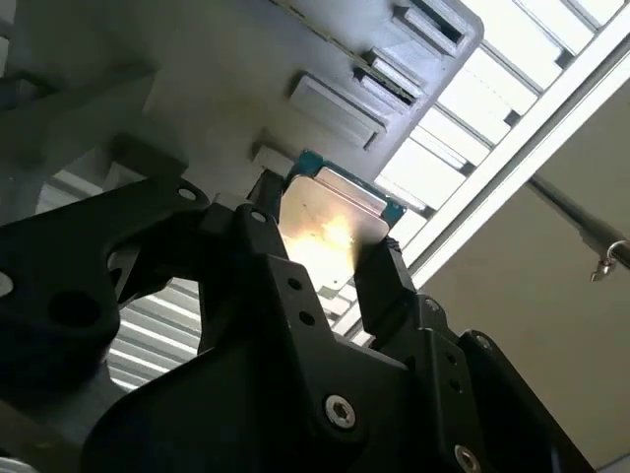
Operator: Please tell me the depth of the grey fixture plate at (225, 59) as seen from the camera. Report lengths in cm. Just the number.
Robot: 21.7
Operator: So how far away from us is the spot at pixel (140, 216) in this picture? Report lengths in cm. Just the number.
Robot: 9.0
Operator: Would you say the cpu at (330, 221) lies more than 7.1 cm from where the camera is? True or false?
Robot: true
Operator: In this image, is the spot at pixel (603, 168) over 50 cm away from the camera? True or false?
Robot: true
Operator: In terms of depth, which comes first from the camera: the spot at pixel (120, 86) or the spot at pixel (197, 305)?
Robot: spot at pixel (120, 86)
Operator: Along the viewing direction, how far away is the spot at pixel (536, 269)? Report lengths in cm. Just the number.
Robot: 135.1
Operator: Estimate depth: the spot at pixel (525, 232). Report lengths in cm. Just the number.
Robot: 126.8
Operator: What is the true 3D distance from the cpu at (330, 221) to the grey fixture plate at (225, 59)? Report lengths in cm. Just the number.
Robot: 13.1
